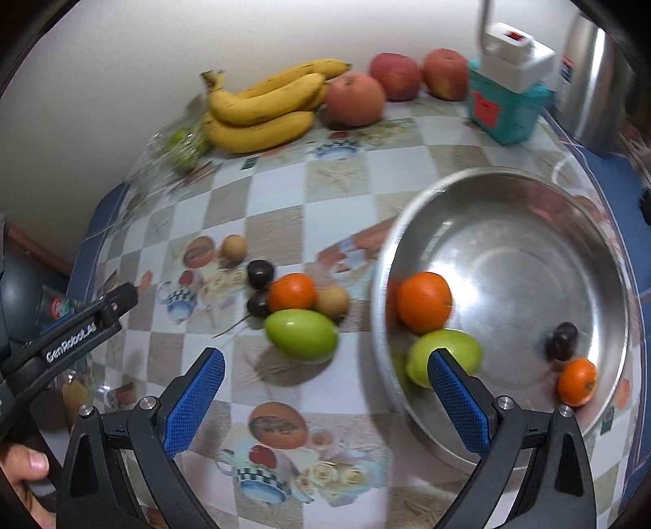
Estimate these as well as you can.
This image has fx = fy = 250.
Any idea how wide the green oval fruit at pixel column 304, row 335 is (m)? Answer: 0.032
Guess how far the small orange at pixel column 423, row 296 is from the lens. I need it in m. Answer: 0.144
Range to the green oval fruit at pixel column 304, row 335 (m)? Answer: 0.148
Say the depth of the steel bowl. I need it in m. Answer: 0.158
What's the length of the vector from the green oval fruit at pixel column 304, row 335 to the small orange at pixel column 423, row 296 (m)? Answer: 0.076
